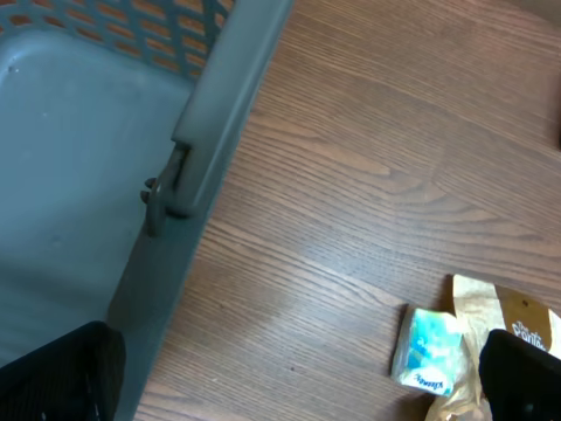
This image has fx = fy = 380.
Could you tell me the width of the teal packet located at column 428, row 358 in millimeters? roughly 61 millimetres
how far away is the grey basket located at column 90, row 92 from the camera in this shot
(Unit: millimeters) roughly 350 millimetres
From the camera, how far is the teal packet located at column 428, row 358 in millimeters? roughly 349 millimetres
